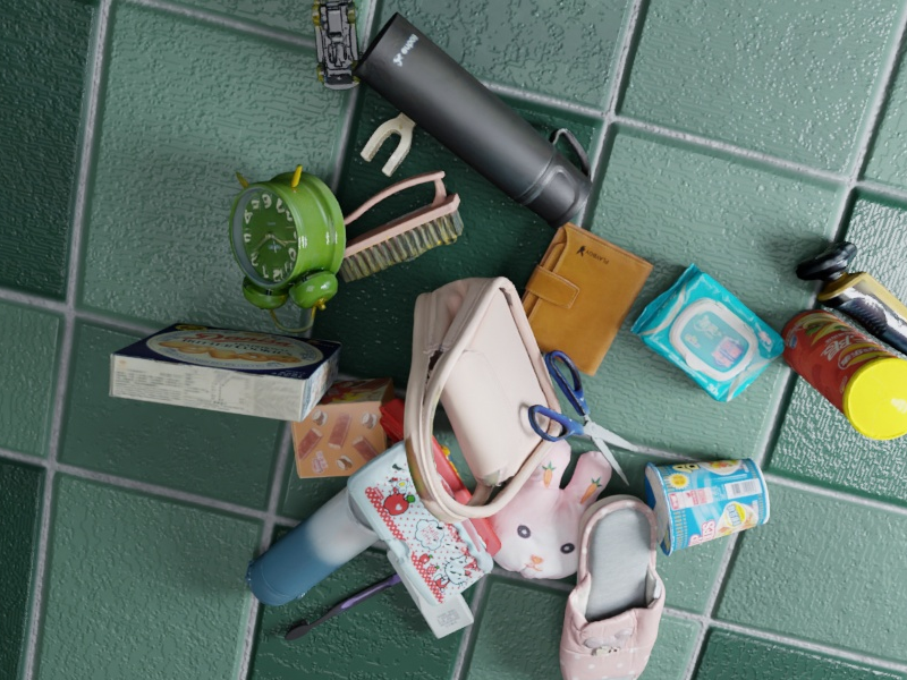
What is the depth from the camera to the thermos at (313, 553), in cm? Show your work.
Edges: (252, 593), (359, 516)
True span across the view ≈ 13.8 cm
Span in pixels = √((359 - 252)² + (593 - 516)²) = 132 px
Focal length ≈ 1040 px
Depth = focal length × true span / span in pixels = 1040 × 13.8 / 132 = 108.7 cm
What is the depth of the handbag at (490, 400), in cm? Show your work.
Edges: (481, 277), (481, 517)
True span across the view ≈ 22.6 cm
Span in pixels = 517 - 277 = 240 px
Depth = focal length × true span / span in pixels = 1040 × 22.6 / 240 = 97.9 cm
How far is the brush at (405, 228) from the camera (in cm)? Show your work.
Edges: (343, 250), (460, 202)
True span across the view ≈ 12.5 cm
Span in pixels = √((460 - 343)² + (250 - 202)²) = 126 px
Depth = focal length × true span / span in pixels = 1040 × 12.5 / 126 = 103.2 cm
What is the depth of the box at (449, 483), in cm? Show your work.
Edges: (392, 393), (351, 606)
True span across the view ≈ 21.5 cm
Span in pixels = √((392 - 351)² + (606 - 393)²) = 217 px
Depth = focal length × true span / span in pixels = 1040 × 21.5 / 217 = 103.0 cm
